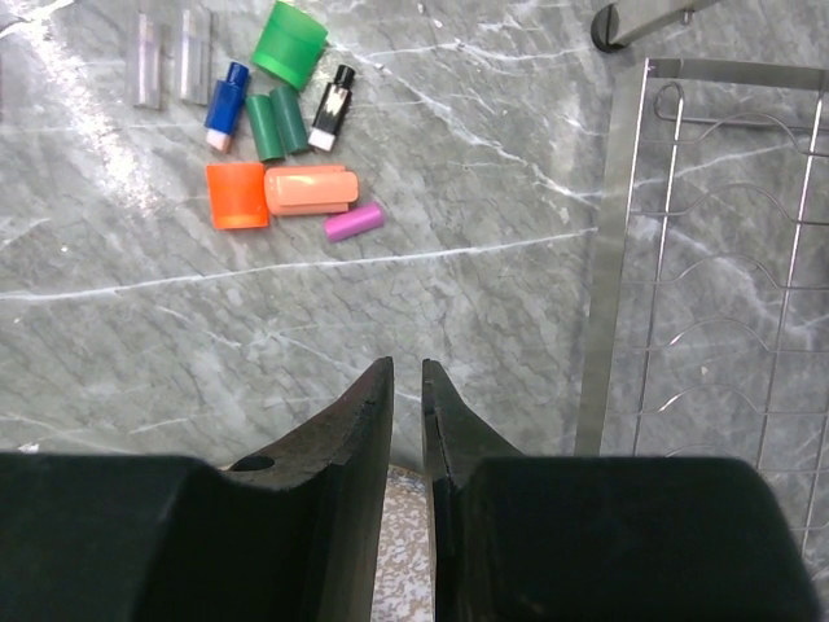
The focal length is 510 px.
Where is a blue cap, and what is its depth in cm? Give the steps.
Location: (228, 96)
Endpoints: (218, 130), (239, 63)
Apparent size = sqrt((239 - 218)^2 + (130 - 63)^2) = 70 px
Physical size ≈ 3.3 cm
Depth = focal length * physical size / apparent size = 510 * 3.3 / 70 = 24.0 cm
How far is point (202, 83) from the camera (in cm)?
24.5
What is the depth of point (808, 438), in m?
0.350
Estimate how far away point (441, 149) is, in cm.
27.1
